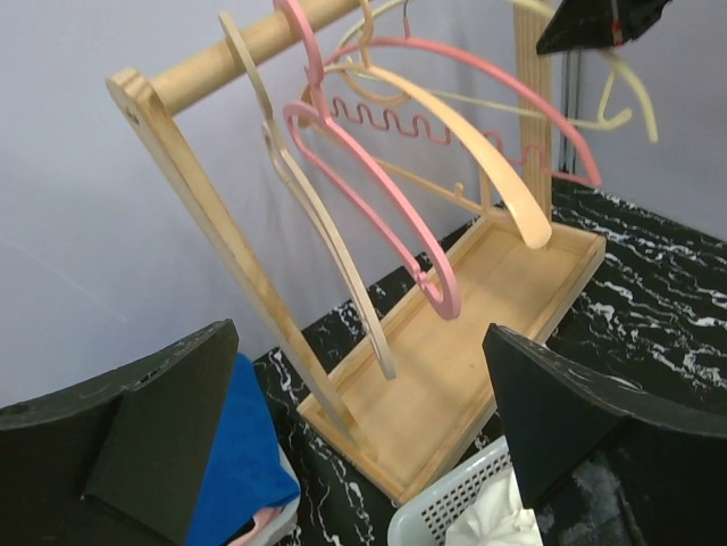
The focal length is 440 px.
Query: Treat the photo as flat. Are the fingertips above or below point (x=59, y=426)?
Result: above
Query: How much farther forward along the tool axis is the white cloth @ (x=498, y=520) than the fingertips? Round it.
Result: about 1 inch
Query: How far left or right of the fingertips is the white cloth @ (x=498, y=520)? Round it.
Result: right by 6 inches
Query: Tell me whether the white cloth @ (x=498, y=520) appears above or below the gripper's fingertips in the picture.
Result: below
